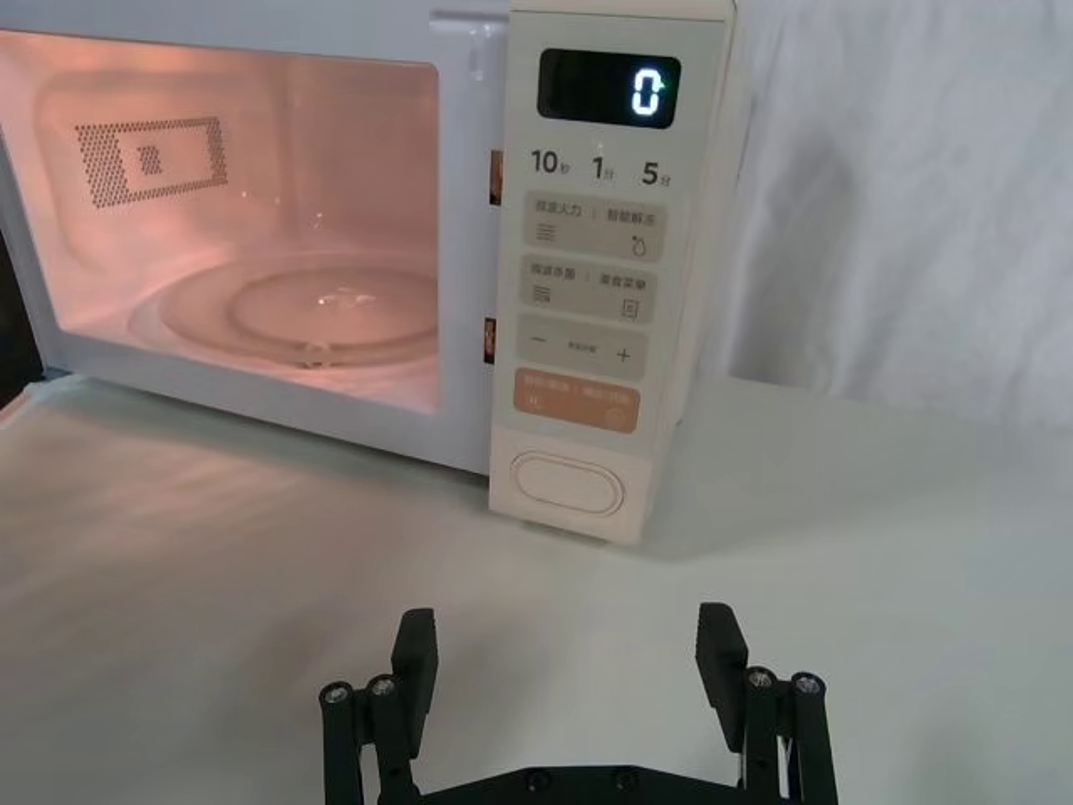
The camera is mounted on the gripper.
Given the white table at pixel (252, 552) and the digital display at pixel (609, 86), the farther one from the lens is the white table.
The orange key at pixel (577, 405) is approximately 2 cm in width.
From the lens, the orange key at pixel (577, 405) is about 30 cm away.
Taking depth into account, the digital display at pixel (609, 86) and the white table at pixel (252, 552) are 27 cm apart.
